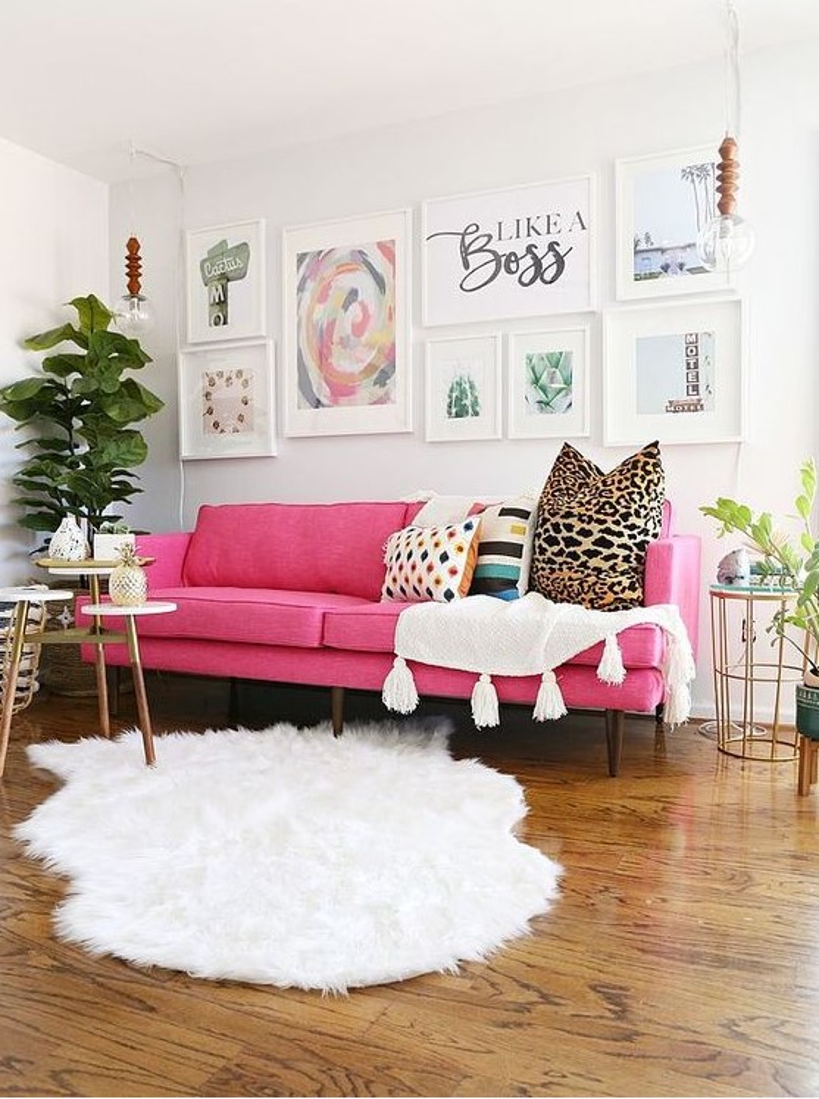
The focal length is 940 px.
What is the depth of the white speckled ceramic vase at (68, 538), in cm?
311.1
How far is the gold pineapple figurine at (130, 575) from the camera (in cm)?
300.2
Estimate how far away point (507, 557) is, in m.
3.40
